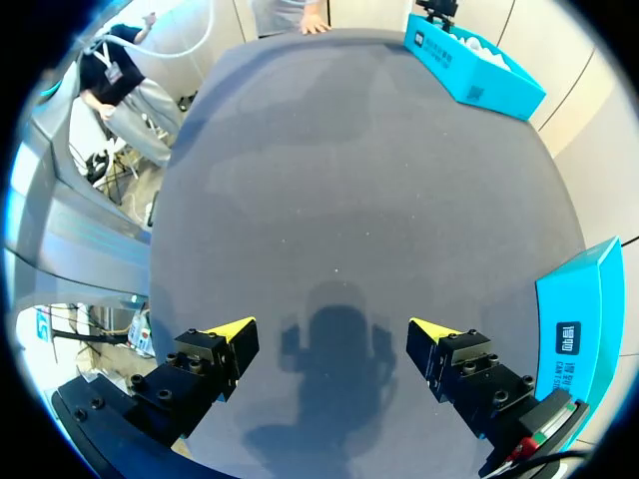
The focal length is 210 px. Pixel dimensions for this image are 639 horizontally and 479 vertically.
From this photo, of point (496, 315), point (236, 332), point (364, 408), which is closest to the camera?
point (236, 332)

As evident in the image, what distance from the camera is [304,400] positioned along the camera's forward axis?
204 millimetres

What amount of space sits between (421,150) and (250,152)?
0.279 meters

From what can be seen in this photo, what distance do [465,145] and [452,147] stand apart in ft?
0.121

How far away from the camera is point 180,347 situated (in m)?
0.063

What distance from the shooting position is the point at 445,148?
29.4 cm

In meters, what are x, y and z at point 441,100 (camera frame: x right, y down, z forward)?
(0.239, -0.320, 0.334)

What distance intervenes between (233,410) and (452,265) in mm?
359

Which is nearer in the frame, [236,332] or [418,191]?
[236,332]

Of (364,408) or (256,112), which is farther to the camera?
(256,112)

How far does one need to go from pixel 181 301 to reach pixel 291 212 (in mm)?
210

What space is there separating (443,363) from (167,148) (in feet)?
6.036

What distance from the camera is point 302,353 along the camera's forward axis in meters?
0.221

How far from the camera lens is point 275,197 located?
0.275 m

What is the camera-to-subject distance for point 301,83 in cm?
35.2

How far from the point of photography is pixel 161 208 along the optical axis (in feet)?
0.921

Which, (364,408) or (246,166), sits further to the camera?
(246,166)

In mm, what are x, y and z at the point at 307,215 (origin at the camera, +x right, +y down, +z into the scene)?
(-34, -39, 266)

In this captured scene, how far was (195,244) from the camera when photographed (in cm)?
26.0

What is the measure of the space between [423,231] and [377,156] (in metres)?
0.130

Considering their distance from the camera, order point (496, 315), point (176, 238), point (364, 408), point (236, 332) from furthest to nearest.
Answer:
point (176, 238), point (496, 315), point (364, 408), point (236, 332)

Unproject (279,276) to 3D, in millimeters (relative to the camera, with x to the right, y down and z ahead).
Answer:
(-66, 38, 246)

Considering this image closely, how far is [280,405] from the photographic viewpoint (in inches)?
7.95
